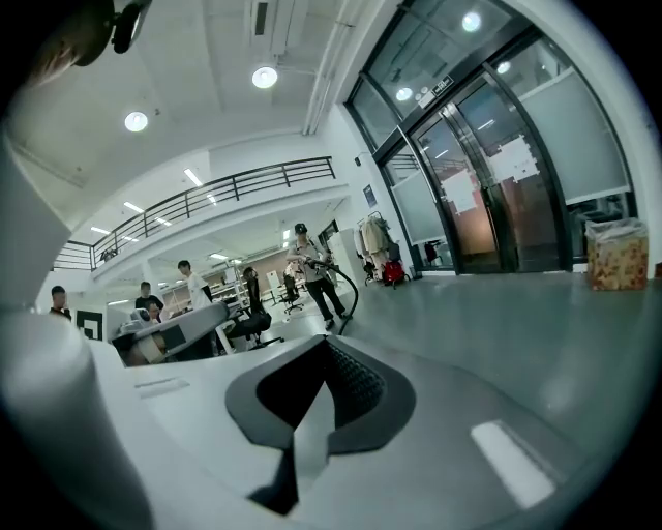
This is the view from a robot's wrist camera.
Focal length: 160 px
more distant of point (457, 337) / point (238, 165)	point (238, 165)
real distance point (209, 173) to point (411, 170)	4.40 m
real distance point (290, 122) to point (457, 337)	5.41 m
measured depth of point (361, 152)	2.75 m
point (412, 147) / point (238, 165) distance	3.74 m
